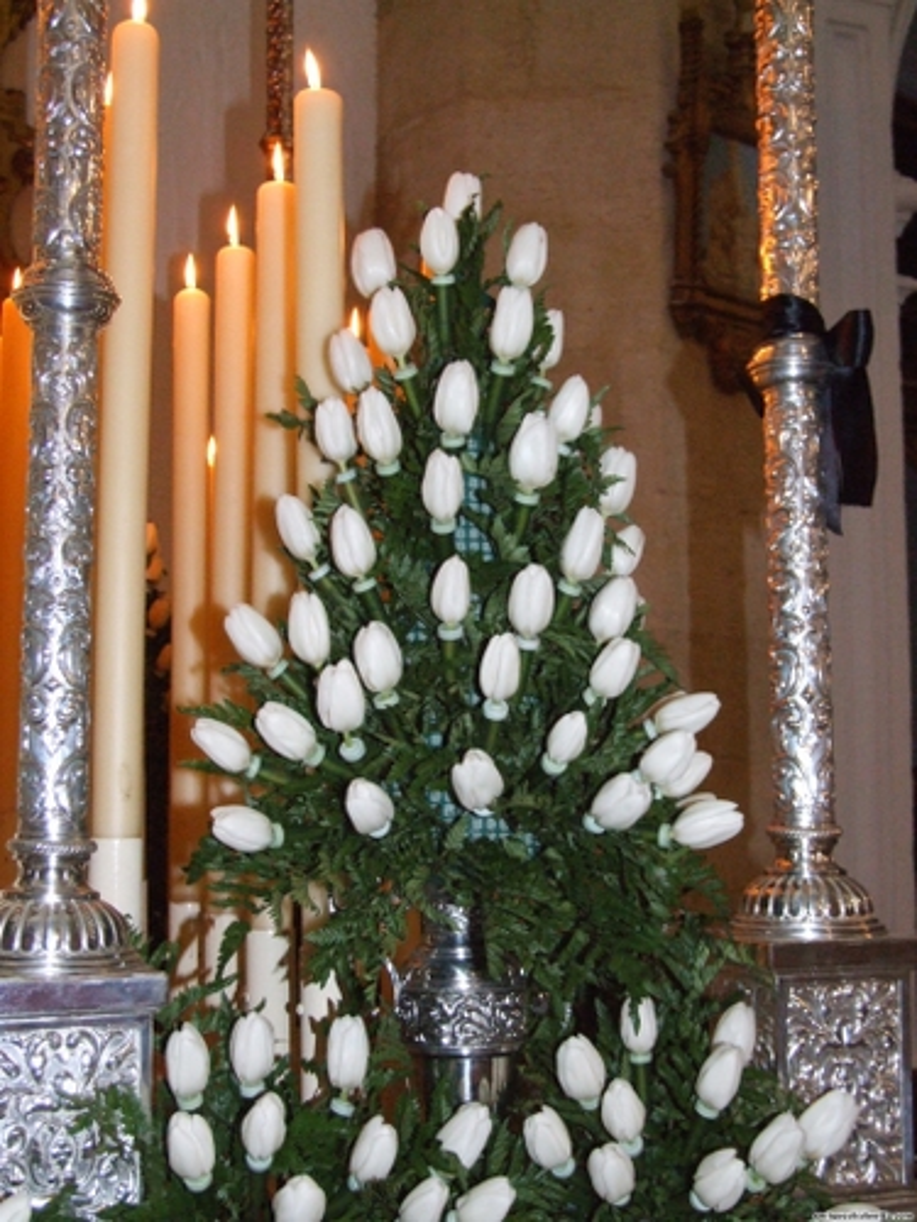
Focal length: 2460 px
Of the two objects, the tulip bud at (x=348, y=1059) and the black ribbon, the larger is the black ribbon.
The estimated distance from the metal vase at (x=460, y=1010) to the black ribbon at (x=835, y=402) is 0.5 metres.
In terms of distance to the camera, between the metal vase and the white wax candle at (x=319, y=240) the larger belongs to the white wax candle.
In camera coordinates, the black ribbon has a depth of 1.7 metres.
